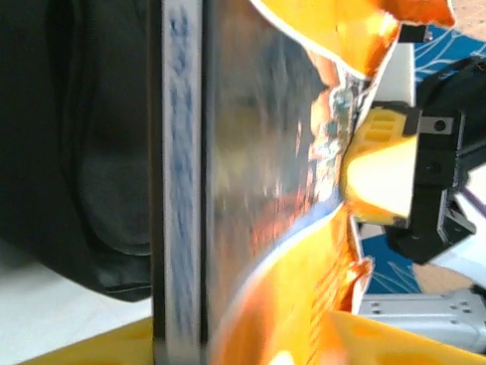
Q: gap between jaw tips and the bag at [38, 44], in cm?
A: approx 23.1 cm
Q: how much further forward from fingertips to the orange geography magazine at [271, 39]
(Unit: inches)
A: About 0.2 in.
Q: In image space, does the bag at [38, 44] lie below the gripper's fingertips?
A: No.
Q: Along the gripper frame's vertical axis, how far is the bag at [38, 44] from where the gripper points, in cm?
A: 4.7 cm up.
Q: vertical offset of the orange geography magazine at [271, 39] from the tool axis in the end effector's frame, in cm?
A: 6.5 cm up.
